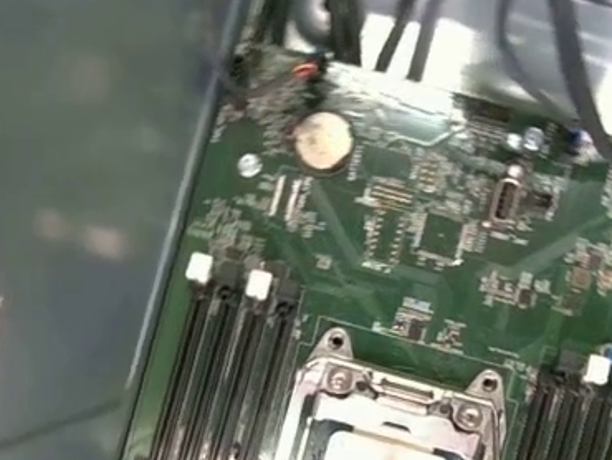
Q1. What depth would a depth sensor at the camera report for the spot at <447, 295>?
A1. 0.228 m.

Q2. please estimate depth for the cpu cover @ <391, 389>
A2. 0.220 m.

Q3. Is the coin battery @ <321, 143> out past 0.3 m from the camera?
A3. No.

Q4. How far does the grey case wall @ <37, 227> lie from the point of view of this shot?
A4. 0.144 m.

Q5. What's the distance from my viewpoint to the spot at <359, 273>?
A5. 0.231 m.

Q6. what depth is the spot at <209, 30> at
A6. 0.219 m.

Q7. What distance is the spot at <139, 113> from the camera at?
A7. 0.184 m.

